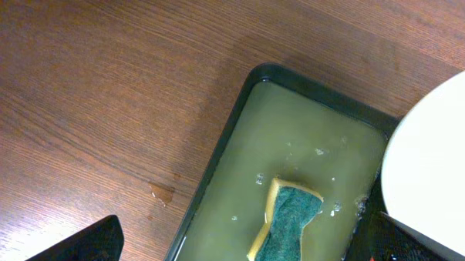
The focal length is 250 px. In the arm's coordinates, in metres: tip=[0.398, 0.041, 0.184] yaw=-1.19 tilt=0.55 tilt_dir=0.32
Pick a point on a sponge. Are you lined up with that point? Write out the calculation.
Sponge: pixel (294, 205)
Where the gripper would land: (239, 183)
Offset right in the picture ≈ 0.056 m
Offset up in the picture ≈ -0.019 m
Picture right, in the arm's axes = (cos(yaw), sin(yaw)) = (cos(-1.19), sin(-1.19)) = (0.372, -0.928)
Picture up, in the arm's axes = (-sin(yaw), cos(yaw)) = (0.928, 0.372)
Move = offset right × picture right + offset up × picture up = 0.056 × (0.372, -0.928) + (-0.019) × (0.928, 0.372) = (0.003, -0.059) m
New position = tip + move = (0.398, 0.041) + (0.003, -0.059) = (0.401, -0.018) m
Distance to move = √(0.003² + (-0.059)²) = 0.059 m
Lined up (within 0.02 m)? 0.059 ≥ 0.02, so no
